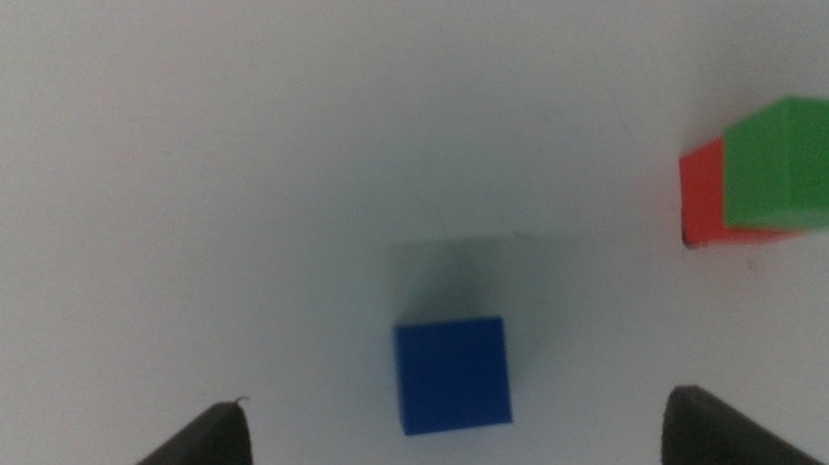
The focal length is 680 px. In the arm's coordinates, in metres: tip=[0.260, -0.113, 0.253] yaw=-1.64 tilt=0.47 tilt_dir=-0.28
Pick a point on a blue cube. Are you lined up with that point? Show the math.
Blue cube: pixel (455, 373)
Where the gripper would land: (412, 368)
Offset right in the image ≈ 0.019 m
Offset up in the image ≈ -0.003 m
Image right, in the arm's axes = (cos(yaw), sin(yaw)) = (cos(-1.64), sin(-1.64)) = (-0.069, -0.998)
Image up, in the arm's axes = (-sin(yaw), cos(yaw)) = (0.998, -0.069)
Move = offset right × image right + offset up × image up = 0.019 × (-0.069, -0.998) + (-0.003) × (0.998, -0.069) = (-0.004, -0.019) m
Goal = tip + move = (0.260, -0.113) + (-0.004, -0.019) = (0.256, -0.132) m
Length of the move = √((-0.004)² + (-0.019)²) = 0.019 m
Lined up (within 0.02 m)? 0.019 < 0.02, so yes
